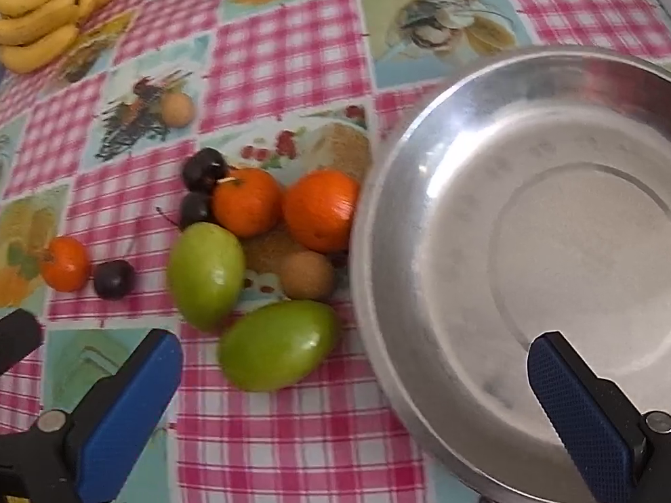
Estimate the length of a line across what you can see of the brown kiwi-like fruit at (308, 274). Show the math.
Real span ≈ 2.8 cm
Opposite edges: (276, 272), (334, 277)
Span in pixels = √((334 − 276)² + (277 − 272)²) = 58 px
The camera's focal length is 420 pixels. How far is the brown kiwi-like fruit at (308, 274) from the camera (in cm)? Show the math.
Distance = focal length × real span / span in pixels = 420 × 2.8 / 58 = 20.3 cm
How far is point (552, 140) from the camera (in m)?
0.21
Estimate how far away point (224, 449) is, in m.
0.17
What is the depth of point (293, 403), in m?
0.18
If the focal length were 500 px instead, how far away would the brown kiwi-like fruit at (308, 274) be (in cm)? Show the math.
Distance = focal length × real span / span in pixels = 500 × 2.8 / 58 = 24.1 cm
